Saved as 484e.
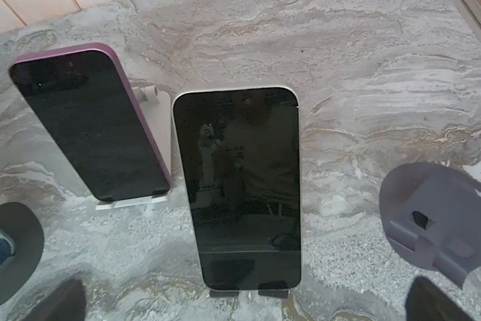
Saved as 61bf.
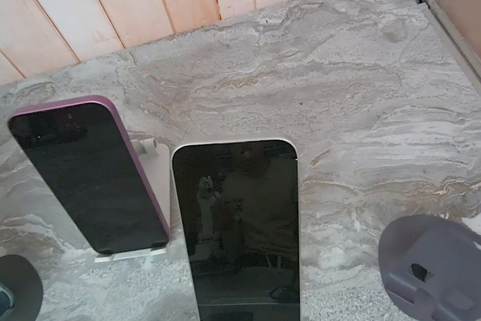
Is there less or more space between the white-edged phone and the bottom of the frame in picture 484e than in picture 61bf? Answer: more
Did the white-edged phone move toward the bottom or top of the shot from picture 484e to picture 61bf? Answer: bottom
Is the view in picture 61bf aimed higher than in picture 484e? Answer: yes
